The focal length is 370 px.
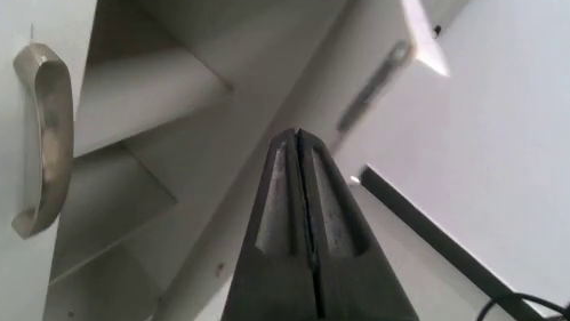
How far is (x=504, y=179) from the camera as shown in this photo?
3.919 ft

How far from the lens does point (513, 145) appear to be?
1134 millimetres

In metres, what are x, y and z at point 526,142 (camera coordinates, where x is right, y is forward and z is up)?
(0.695, 1.113, 0.053)

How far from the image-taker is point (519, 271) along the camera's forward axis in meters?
1.204

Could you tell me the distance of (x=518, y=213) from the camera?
1.216m

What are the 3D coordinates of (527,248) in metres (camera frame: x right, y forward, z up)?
(0.769, 1.228, -0.281)

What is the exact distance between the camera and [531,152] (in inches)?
44.33

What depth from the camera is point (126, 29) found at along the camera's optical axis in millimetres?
444

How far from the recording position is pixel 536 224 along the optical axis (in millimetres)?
1203

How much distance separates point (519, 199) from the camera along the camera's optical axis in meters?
1.191

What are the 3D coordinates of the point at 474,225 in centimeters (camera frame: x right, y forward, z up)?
(59.0, 120.0, -20.4)

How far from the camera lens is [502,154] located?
1.168 metres
